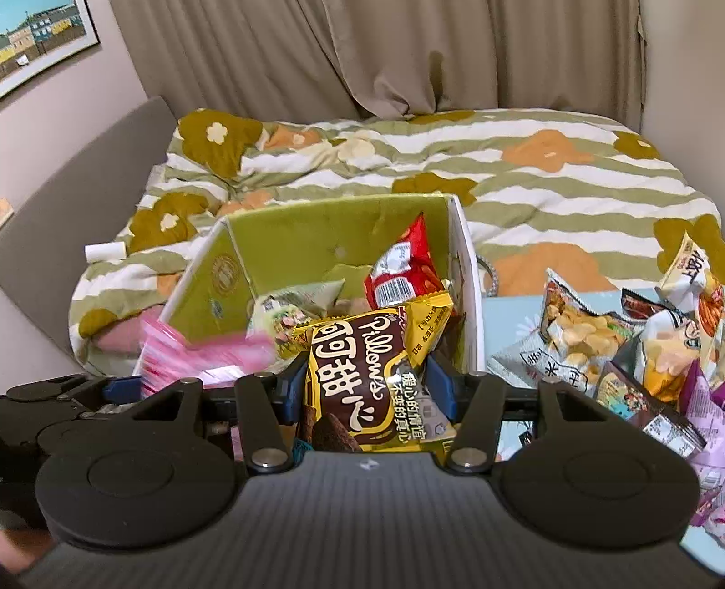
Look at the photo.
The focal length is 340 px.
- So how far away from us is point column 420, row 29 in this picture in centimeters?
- Somewhere near 88.6 cm.
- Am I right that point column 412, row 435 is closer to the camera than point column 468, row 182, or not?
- yes
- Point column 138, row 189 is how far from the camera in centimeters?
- Estimated at 105.1 cm.
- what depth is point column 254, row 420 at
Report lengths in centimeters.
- Somewhere near 7.2 cm.
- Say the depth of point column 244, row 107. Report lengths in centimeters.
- About 126.4 cm from the camera.
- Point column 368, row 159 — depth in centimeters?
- Its depth is about 93.7 cm.
